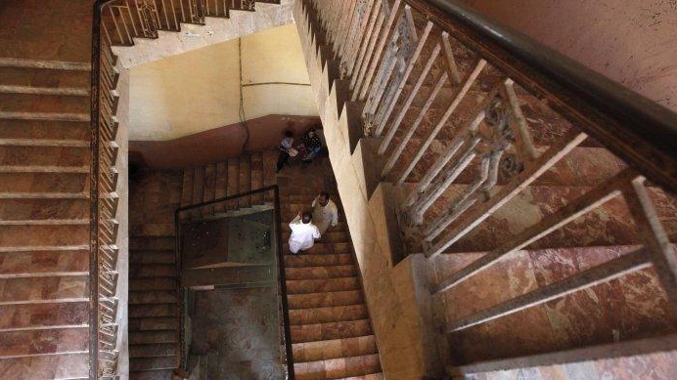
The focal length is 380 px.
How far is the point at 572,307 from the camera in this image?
153cm

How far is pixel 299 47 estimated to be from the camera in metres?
6.66

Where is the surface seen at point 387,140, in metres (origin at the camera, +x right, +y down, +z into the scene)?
(0.26, -0.26, 2.03)

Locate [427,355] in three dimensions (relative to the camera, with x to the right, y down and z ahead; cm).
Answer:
(38, 71, 168)

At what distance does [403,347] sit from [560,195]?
1.16 metres

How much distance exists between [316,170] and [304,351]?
3719 mm

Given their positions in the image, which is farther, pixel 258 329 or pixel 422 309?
pixel 258 329

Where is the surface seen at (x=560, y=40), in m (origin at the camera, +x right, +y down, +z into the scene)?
(1.73, -1.17, 3.00)

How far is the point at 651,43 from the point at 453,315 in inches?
88.0

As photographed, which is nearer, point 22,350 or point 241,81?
point 22,350

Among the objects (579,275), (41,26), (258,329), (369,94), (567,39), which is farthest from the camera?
(258,329)

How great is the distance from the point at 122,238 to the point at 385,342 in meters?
3.83

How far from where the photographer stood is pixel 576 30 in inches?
113

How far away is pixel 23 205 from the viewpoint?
4.12 meters

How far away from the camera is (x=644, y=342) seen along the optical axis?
0.75 meters

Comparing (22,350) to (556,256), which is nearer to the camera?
(556,256)

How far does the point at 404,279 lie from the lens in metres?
1.78

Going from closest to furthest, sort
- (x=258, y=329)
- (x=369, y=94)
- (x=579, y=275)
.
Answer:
(x=579, y=275), (x=369, y=94), (x=258, y=329)

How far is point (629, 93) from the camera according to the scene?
762mm

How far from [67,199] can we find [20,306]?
1189 millimetres

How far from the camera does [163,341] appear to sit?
6.43 meters

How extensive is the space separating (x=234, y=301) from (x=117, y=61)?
16.1 ft

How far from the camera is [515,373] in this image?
4.76 ft
